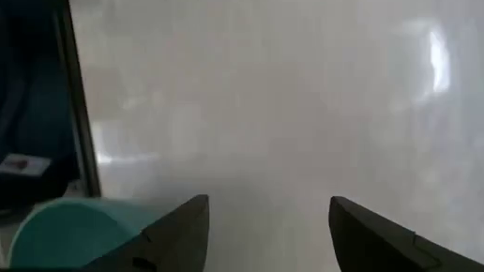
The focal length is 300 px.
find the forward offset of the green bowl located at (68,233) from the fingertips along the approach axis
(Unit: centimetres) 12.4
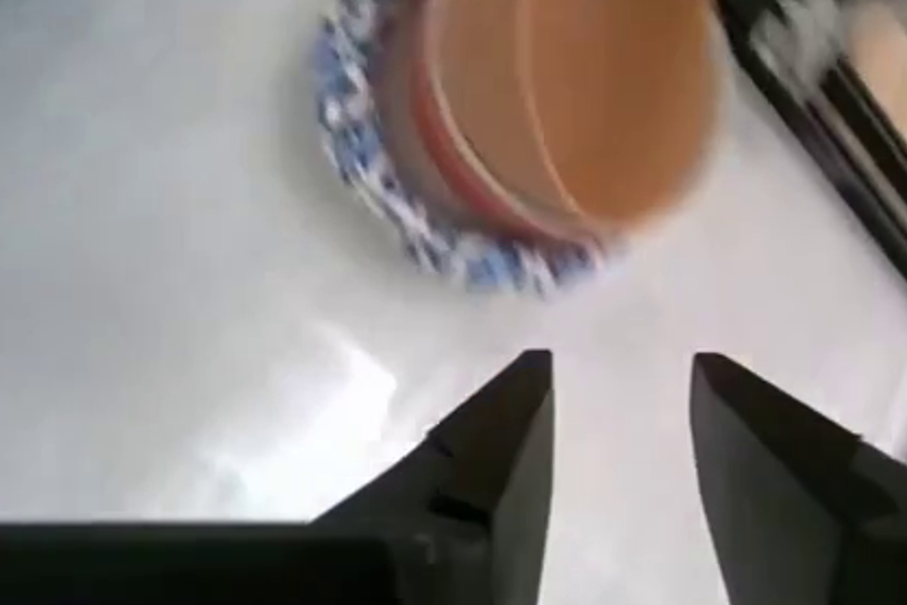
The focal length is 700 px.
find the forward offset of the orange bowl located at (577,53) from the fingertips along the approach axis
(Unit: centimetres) 25.0
